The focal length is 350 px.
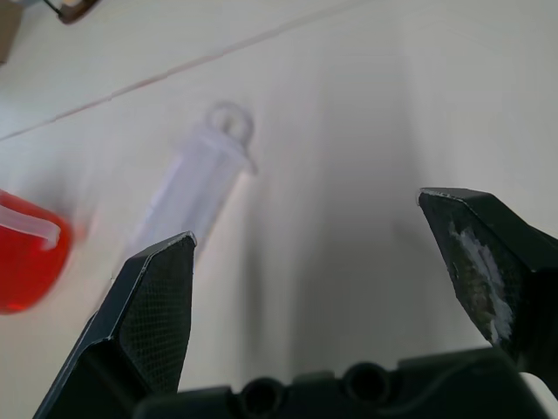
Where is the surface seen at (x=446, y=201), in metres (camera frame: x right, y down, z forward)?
(0.042, -0.002, 0.084)

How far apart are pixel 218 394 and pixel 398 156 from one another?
14.8 centimetres

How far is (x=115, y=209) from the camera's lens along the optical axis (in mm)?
223

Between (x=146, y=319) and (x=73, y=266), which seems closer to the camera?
(x=146, y=319)

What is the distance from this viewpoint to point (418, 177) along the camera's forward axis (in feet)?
0.532

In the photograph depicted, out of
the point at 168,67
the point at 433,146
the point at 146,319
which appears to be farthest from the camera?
the point at 168,67

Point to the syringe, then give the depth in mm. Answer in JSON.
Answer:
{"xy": [193, 192], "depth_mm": 203}

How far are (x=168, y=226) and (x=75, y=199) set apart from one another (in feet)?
0.316

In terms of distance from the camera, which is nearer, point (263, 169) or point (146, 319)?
point (146, 319)

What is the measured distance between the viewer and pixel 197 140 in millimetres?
221

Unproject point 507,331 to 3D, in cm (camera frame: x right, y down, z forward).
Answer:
(4.4, 2.3, 6.5)

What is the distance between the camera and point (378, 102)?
0.191 metres

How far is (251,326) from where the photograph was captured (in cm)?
15.7

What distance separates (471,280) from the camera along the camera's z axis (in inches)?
2.97

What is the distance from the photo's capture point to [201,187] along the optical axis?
0.665 feet

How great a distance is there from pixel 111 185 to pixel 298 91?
0.142 meters

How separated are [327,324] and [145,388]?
9.6cm

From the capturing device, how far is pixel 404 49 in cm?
20.4
